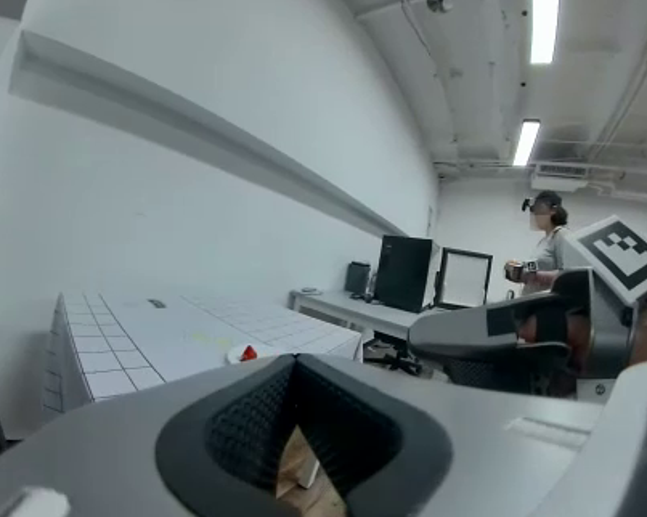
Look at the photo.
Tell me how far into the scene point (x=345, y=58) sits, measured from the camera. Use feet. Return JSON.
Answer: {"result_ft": 4.7}
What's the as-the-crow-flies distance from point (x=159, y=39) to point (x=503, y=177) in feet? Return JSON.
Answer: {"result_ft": 18.4}
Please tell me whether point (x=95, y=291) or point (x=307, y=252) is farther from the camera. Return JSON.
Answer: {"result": "point (x=307, y=252)"}
